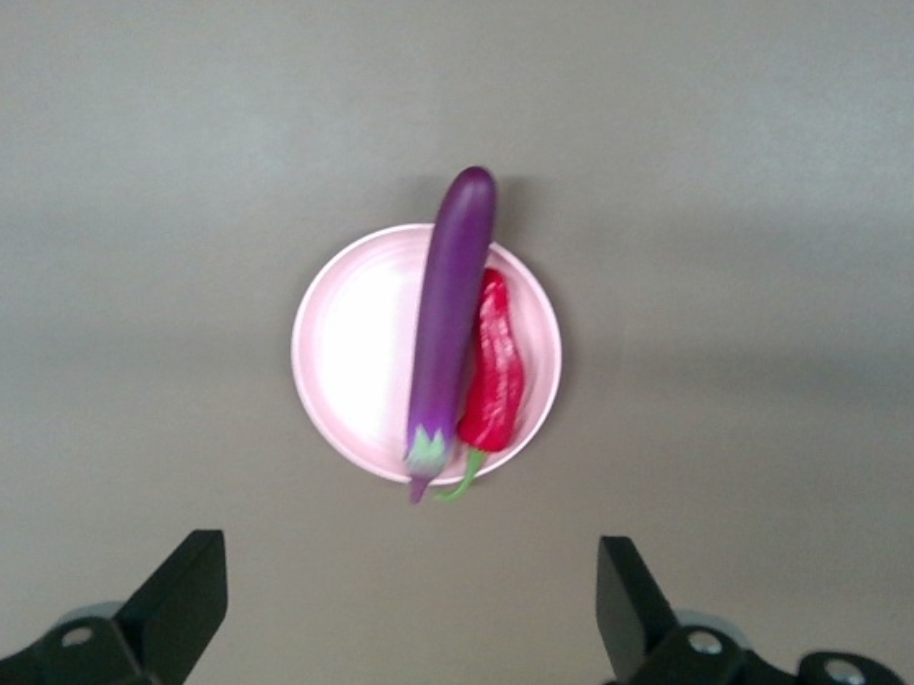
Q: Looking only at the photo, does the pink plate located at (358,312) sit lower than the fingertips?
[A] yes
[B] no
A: [B]
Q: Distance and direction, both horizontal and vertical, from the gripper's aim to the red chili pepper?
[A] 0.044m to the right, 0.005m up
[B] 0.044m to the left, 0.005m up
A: [A]
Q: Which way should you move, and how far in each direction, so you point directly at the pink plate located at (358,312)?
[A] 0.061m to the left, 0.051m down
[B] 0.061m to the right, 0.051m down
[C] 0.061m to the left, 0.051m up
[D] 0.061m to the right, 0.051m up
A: [C]
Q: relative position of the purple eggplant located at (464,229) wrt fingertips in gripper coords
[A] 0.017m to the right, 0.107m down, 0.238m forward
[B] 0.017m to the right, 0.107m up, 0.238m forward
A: [B]
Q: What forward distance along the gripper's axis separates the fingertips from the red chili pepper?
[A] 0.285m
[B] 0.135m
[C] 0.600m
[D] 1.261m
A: [A]
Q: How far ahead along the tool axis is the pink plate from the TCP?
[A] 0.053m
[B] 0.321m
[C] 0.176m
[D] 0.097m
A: [B]
